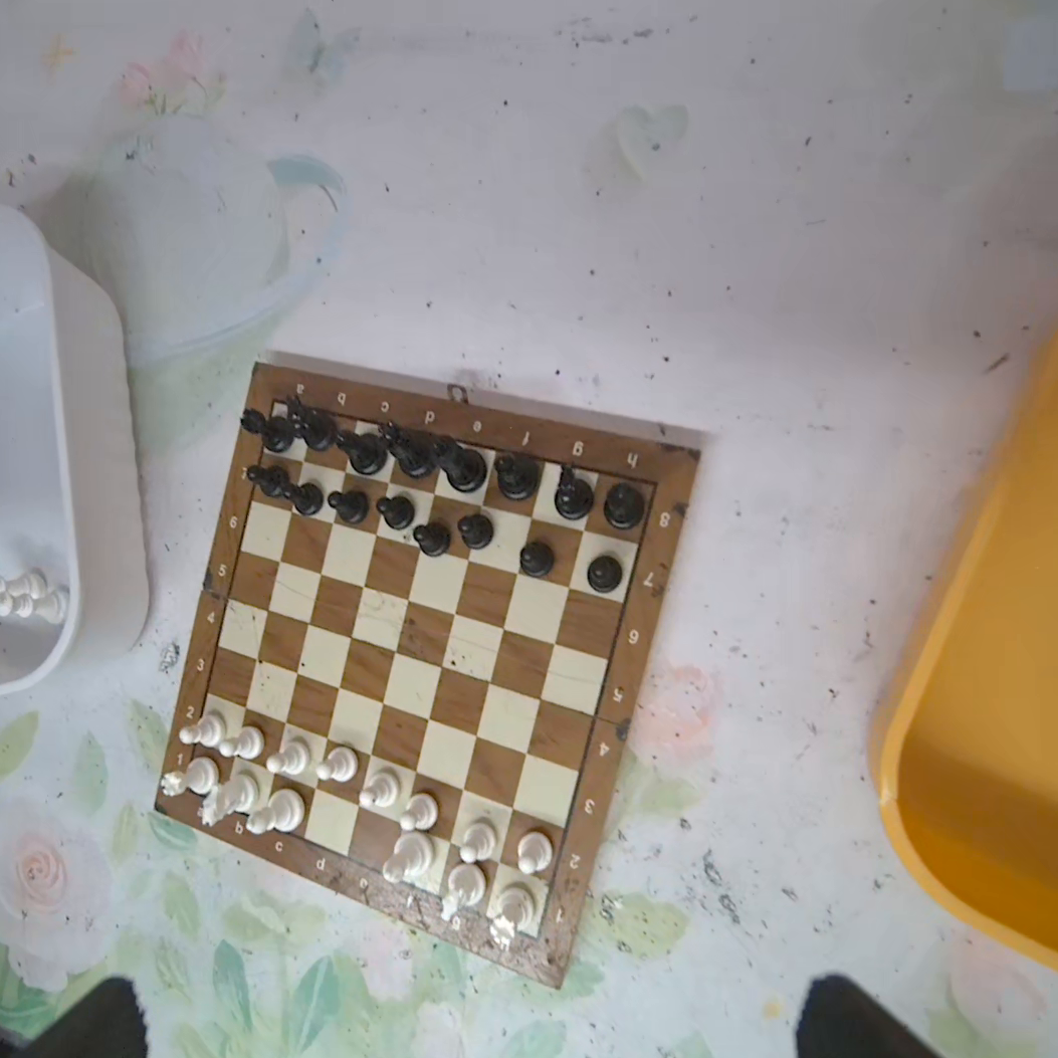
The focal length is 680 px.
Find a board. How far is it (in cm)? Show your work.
Location: (460, 666)
Endpoints: (353, 898), (479, 405)
Span in pixels = √((479 − 353)² + (898 − 405)²) = 509 px
Physical span ≈ 23.9 cm
Depth = focal length × physical span ÷ span in pixels = 680 × 23.9 ÷ 509 = 31.9 cm
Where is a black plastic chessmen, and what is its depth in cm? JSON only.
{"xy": [520, 470], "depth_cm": 30.3}
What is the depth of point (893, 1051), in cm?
7.4
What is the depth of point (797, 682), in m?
0.300
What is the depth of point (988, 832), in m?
0.275
